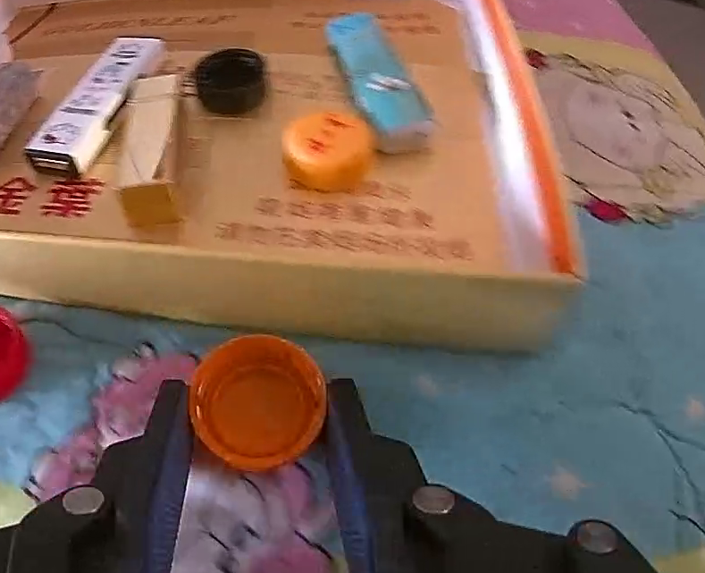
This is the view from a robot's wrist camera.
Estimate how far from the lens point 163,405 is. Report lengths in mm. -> 106 millimeters
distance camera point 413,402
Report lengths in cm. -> 13.7 centimeters
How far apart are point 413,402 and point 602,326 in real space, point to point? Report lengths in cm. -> 6.5 centimeters
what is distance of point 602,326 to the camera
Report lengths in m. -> 0.153 meters
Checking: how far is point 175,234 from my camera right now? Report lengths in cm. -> 16.7 centimeters
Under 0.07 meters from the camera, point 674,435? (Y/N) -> N
